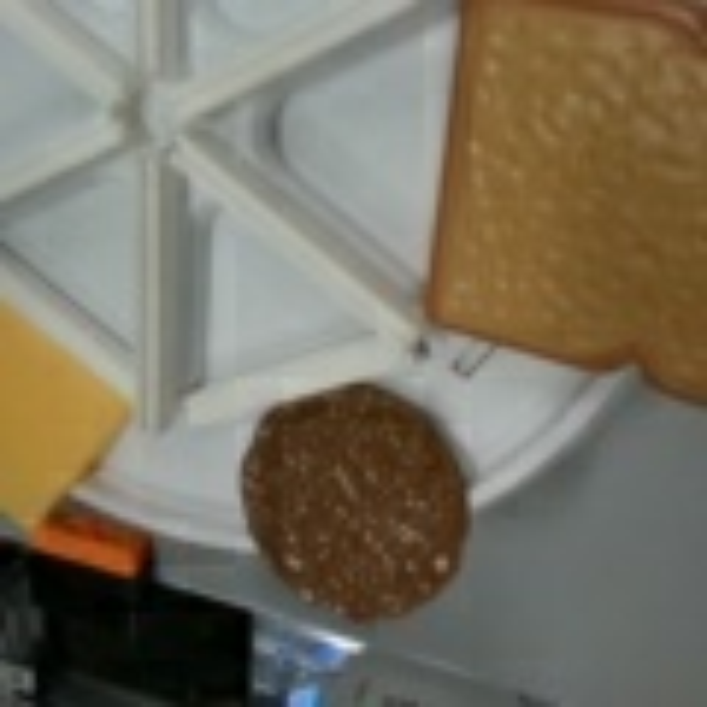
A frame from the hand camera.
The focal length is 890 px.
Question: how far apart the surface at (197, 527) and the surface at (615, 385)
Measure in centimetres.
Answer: ~14.2 centimetres.

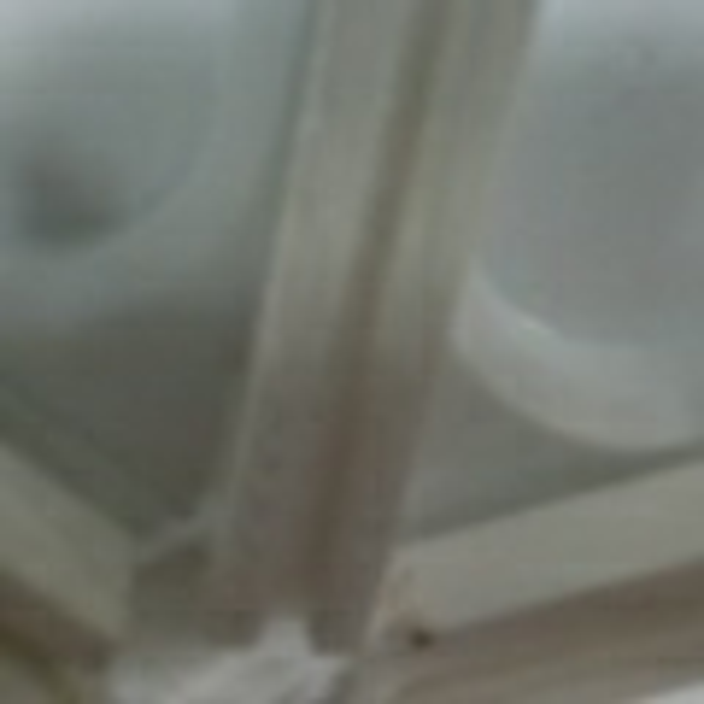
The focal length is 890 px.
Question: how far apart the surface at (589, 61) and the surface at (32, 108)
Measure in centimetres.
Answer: ~3.3 centimetres.

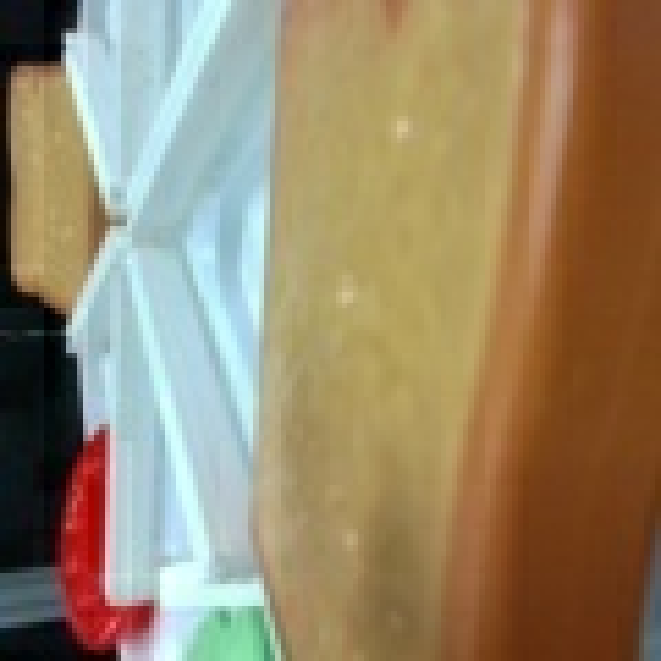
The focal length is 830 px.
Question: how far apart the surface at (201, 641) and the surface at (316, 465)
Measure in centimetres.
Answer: ~12.1 centimetres.

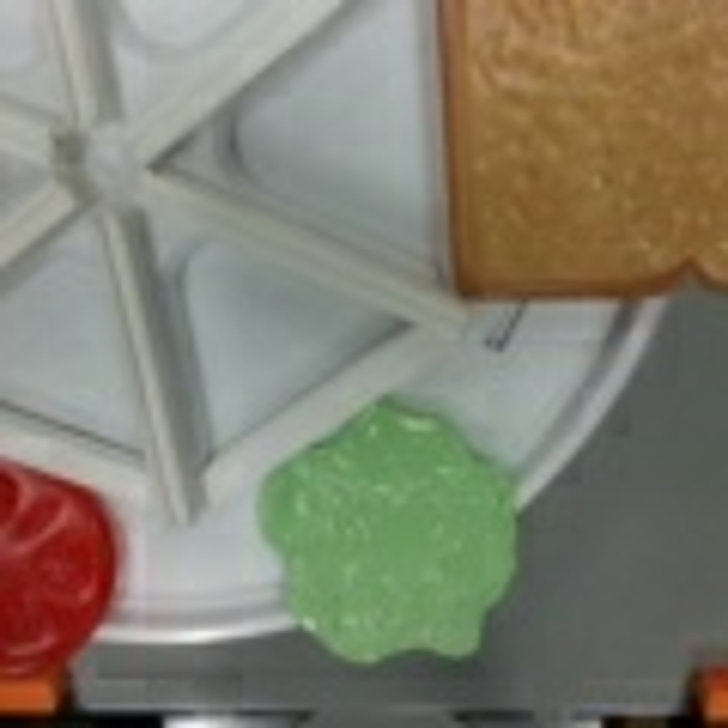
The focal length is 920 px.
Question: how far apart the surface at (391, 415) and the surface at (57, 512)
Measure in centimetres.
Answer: ~9.4 centimetres.

